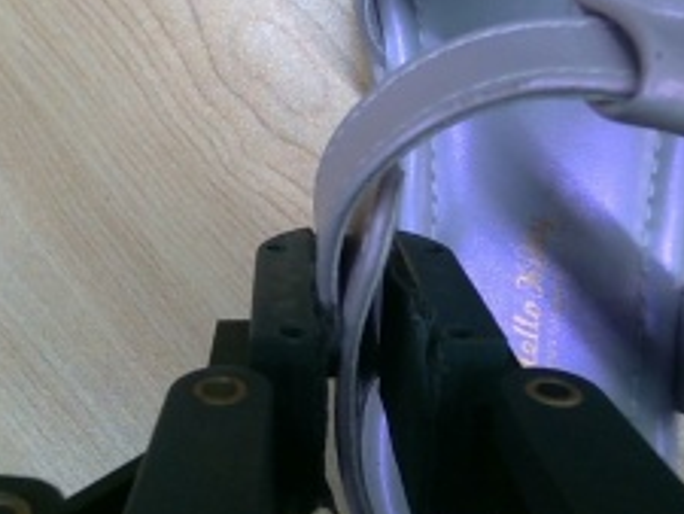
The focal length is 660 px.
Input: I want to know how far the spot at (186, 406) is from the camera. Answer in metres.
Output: Around 0.067 metres.
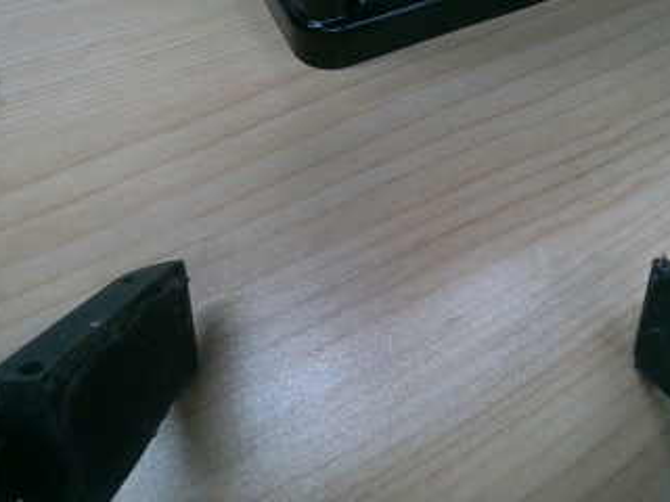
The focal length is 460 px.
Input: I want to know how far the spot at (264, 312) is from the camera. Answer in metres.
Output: Around 0.108 metres.
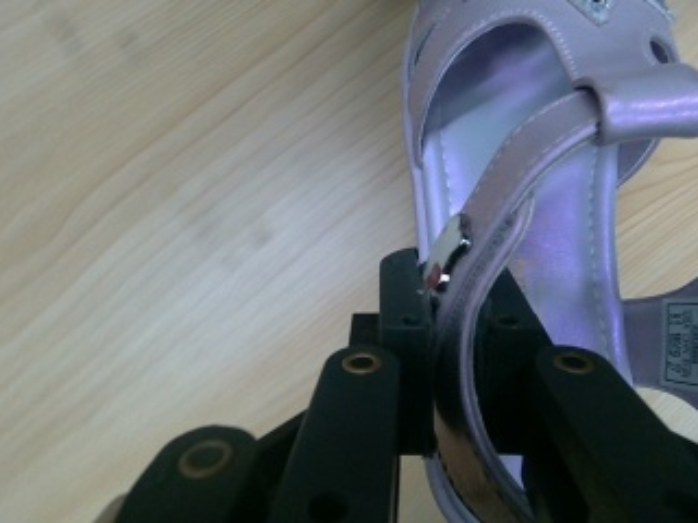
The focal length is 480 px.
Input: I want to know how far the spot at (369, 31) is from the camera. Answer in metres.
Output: Around 0.200 metres.
